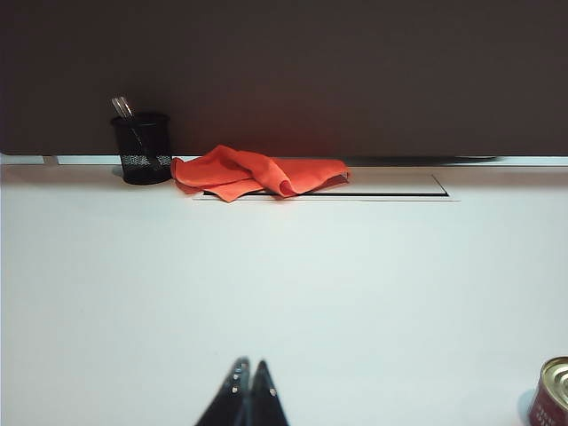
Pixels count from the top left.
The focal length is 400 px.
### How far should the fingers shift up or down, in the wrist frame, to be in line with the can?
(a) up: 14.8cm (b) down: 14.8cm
b

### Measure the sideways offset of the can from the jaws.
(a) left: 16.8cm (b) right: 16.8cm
b

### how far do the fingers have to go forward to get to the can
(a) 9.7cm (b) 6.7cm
a

